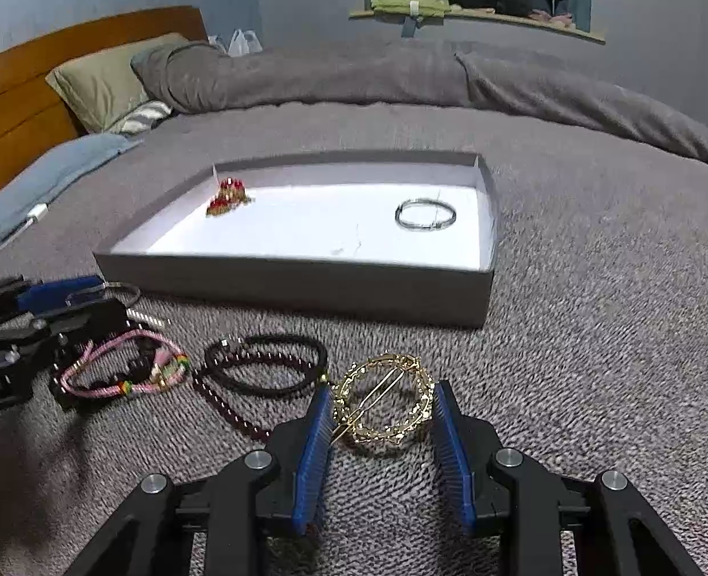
### How far off is the surface at (505, 70) from the surface at (373, 573), in centimeters? Reply in plain English.
Best guess: 82.2 centimeters.

### distance from camera to the surface at (433, 97), in centimeters? Reply in plain English.
The depth is 66.0 centimeters.

### how far is the surface at (433, 97) from the surface at (279, 489) in real life
Report lengths in centimeters. Reply in plain English.
~76.5 centimeters

### What depth does the camera see the surface at (505, 70) at, in centimeters? Reply in plain English.
It's 60.0 centimeters away.

### What's the depth to the surface at (373, 573), in centimeters? Reply in plain English.
Close to 9.0 centimeters.

